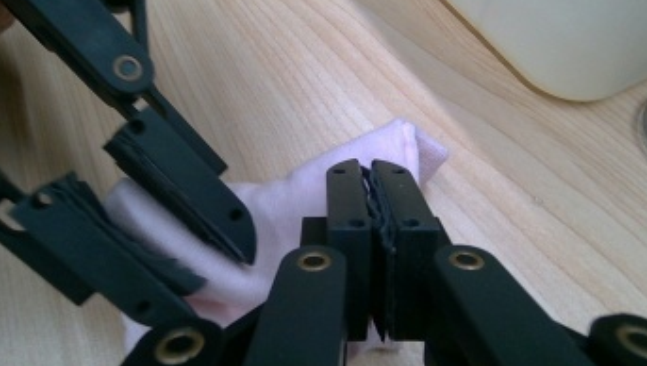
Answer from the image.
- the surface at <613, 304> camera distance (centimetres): 12.6
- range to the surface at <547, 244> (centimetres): 13.5
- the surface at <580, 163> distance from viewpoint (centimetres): 15.3
